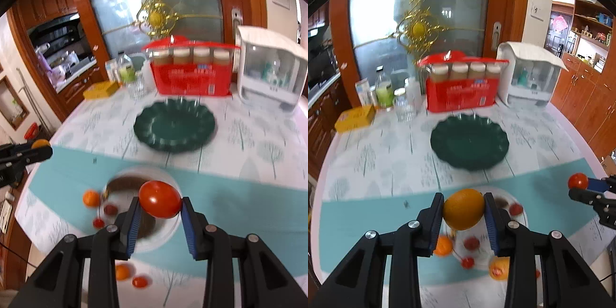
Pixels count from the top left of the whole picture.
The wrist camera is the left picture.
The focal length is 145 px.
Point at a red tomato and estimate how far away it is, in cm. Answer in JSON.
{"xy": [160, 199], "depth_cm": 10.5}
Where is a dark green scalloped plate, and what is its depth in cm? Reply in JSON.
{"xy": [173, 123], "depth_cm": 42.7}
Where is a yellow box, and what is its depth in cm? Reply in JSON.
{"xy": [100, 89], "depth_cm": 60.9}
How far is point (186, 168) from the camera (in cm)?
34.3
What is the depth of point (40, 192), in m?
0.378
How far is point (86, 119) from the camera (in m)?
0.557
